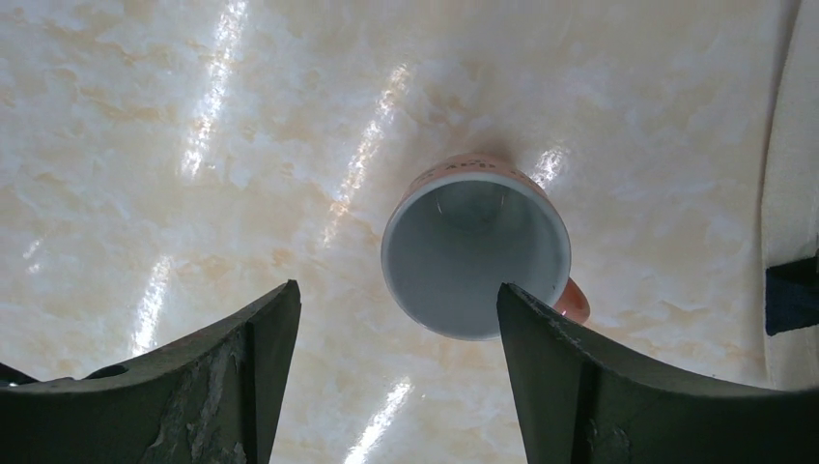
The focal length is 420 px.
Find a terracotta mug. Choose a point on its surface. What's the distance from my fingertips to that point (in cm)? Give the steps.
Where the fingertips would meet: pixel (398, 292), depth: about 14.9 cm
Terracotta mug: pixel (476, 236), depth: about 23.3 cm
Ahead = object depth - fingertip depth = 23.3 - 14.9 = 8.4 cm
Right of the fingertips: about 4.1 cm
Down from the fingertips: about -2.0 cm
Straight-line distance = sqrt(ahead^2 + right^2 + down^2) = sqrt(8.4^2 + 4.1^2 + (-2.0)^2) = 9.6 cm
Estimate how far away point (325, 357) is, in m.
0.29
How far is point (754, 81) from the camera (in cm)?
19.7
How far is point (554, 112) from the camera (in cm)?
21.3
